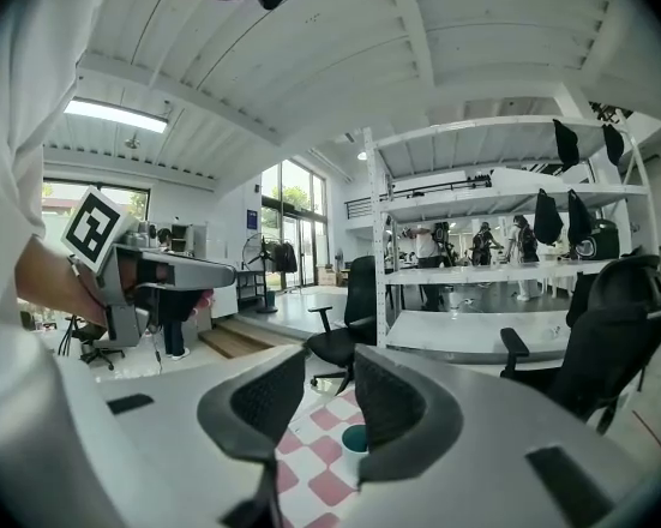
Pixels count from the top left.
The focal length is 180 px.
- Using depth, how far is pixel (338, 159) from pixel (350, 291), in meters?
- 5.771 meters
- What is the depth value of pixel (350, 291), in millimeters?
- 1686 millimeters
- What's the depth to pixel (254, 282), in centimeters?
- 372.4 centimeters
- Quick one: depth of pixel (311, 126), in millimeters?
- 1801 millimeters
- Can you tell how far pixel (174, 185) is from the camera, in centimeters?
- 240.6 centimeters
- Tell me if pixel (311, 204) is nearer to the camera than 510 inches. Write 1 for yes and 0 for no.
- 1
